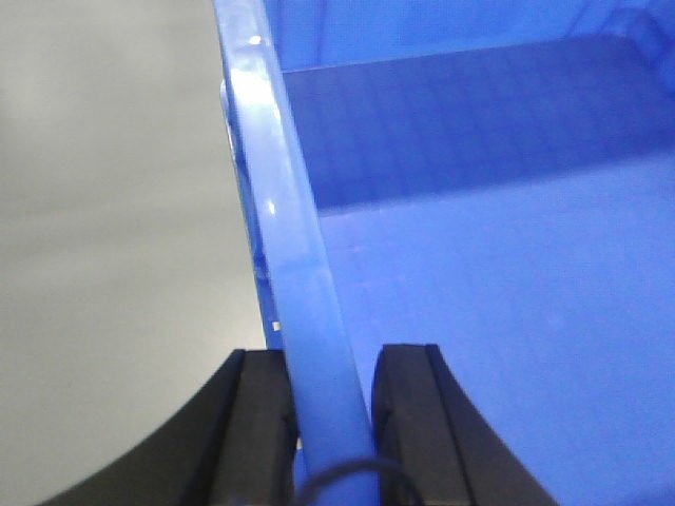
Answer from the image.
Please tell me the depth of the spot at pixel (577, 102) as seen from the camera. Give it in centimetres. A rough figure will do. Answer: Looks like 37 centimeters.
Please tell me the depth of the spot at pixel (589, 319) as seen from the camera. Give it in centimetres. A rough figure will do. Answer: Looks like 29 centimeters.
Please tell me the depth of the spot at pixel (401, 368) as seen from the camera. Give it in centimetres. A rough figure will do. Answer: Looks like 10 centimeters.
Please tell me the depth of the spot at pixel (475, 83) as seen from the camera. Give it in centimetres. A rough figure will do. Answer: Looks like 37 centimeters.
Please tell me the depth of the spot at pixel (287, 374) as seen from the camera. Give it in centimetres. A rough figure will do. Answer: Looks like 10 centimeters.
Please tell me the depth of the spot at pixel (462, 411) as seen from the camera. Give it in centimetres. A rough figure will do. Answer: Looks like 9 centimeters.
